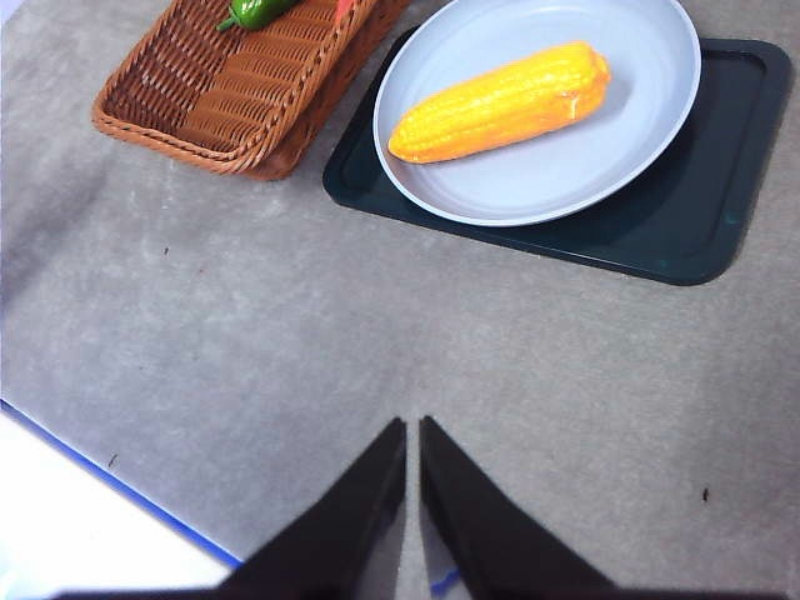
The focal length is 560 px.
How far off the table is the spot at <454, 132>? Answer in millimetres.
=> ~39 mm
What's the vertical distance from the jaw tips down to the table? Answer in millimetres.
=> ~180 mm
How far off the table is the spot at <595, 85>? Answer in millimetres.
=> ~43 mm
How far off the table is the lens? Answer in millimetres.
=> ~296 mm
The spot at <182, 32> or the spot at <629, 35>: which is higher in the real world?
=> the spot at <182, 32>
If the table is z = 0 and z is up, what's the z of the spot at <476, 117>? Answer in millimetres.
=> ~44 mm
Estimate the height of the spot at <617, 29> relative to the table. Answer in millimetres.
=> ~18 mm
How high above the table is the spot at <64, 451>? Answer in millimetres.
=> ~0 mm
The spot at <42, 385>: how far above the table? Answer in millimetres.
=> ~0 mm
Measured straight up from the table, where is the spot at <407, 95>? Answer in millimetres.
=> ~21 mm
